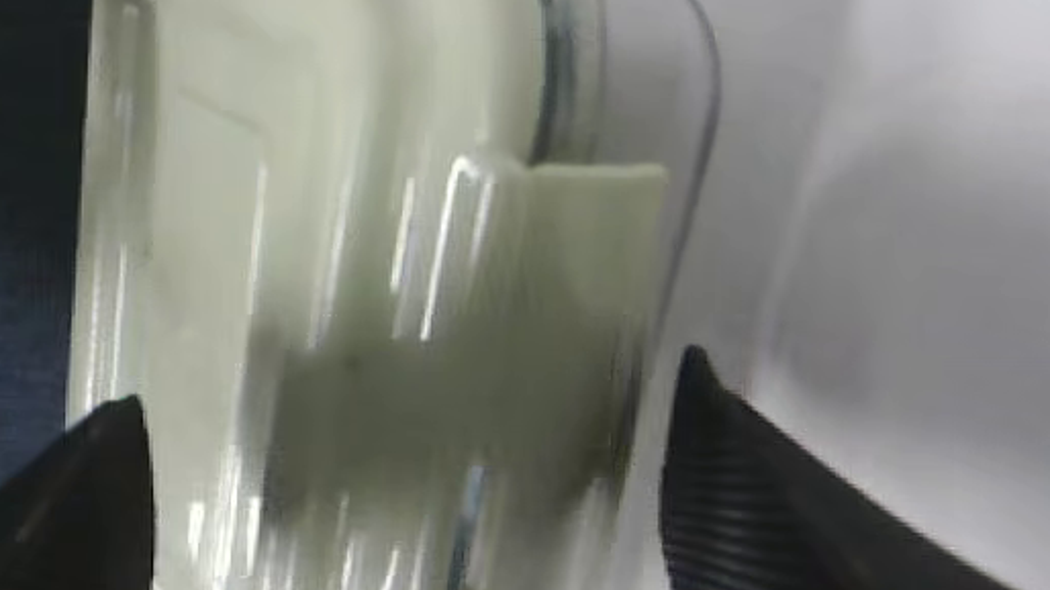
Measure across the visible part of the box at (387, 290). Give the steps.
Physical size: about 9.9 cm
Endpoints: (77, 272), (666, 308)
Apparent size = sqrt((666 - 77)^2 + (308 - 272)^2) = 590 px
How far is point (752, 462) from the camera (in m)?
0.10
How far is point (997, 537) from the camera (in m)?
0.12
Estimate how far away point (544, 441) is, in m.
0.11
